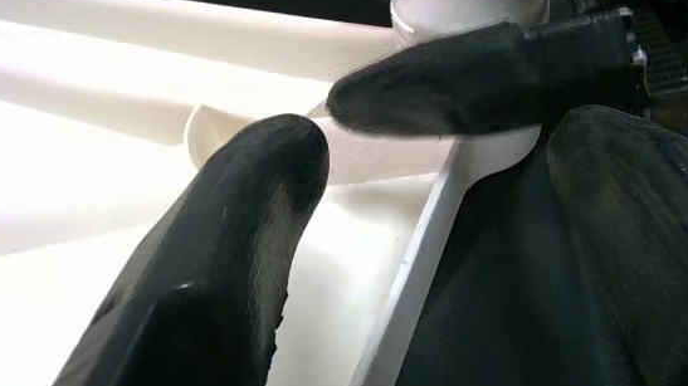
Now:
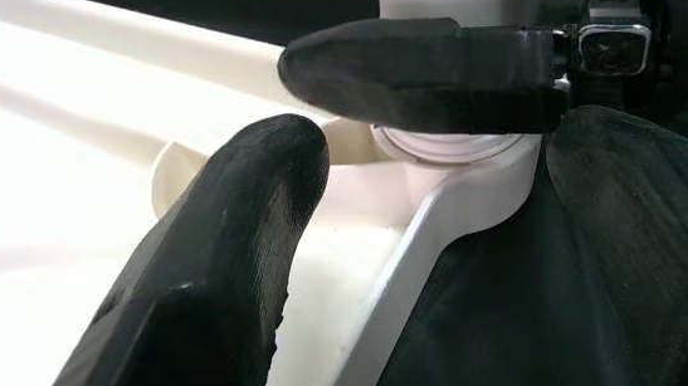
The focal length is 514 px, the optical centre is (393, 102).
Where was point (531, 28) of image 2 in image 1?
moved
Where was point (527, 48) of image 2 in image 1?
moved
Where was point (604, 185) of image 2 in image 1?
on the gripper
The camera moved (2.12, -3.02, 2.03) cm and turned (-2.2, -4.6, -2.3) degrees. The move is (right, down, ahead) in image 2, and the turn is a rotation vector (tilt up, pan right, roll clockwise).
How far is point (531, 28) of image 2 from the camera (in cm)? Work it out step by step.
Match in image 1: it moved, so can't triangulate
Estimated depth ~ 9.5 cm
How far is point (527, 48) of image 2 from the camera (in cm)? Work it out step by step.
Match in image 1: it moved, so can't triangulate
Estimated depth ~ 9.4 cm
